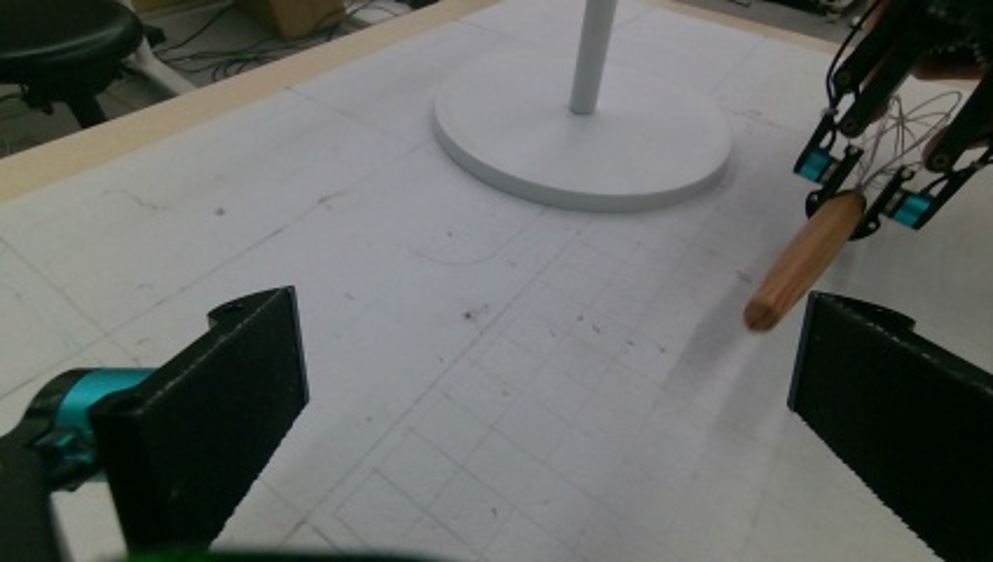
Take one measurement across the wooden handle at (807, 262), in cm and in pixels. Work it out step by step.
Physical span ≈ 1.8 cm
Edge pixels: (787, 246), (820, 272)
Span in the image = √((820 - 787)² + (272 - 246)²) = 42 px
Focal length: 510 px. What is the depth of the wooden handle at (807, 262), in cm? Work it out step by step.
Distance from the camera = focal length · physical span / span in the image = 510 · 1.8 / 42 = 21.9 cm
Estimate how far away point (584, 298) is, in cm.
25.0
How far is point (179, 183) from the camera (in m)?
0.296
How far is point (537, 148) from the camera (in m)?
0.324
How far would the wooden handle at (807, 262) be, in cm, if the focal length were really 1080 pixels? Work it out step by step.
Distance from the camera = focal length · physical span / span in the image = 1080 · 1.8 / 42 = 46.3 cm
